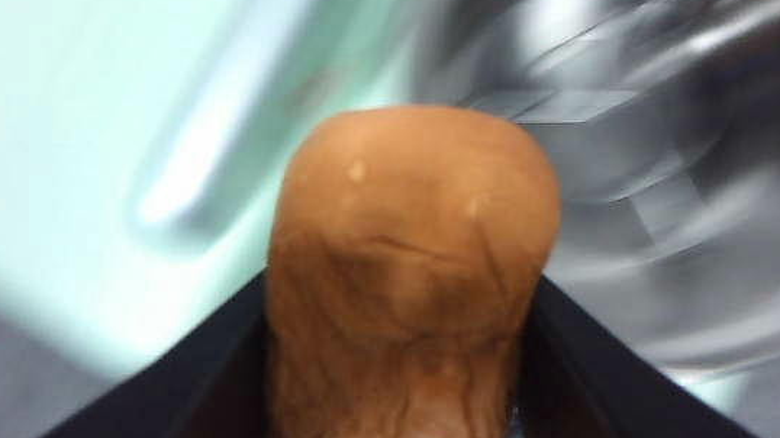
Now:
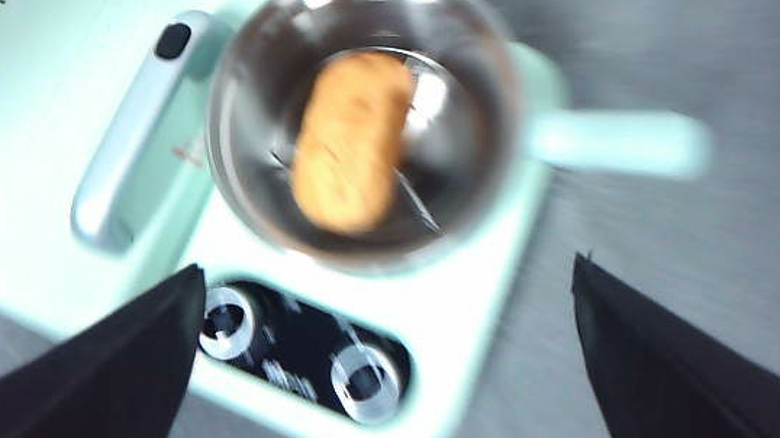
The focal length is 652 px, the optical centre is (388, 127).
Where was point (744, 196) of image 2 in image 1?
out of view
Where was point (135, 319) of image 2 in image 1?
on the gripper
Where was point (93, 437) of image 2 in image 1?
on the gripper
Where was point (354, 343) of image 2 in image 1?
hidden
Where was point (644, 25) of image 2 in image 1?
out of view
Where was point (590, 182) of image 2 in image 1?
out of view
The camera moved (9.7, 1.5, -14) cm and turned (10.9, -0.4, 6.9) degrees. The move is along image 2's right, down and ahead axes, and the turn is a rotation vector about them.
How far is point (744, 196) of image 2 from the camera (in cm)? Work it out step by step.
Same point in image 1: out of view, so can't triangulate
Depth ≈ 42.0 cm
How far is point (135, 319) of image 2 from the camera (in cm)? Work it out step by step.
Same point in image 1: it moves with the camera, so can't triangulate
Depth ≈ 9.8 cm
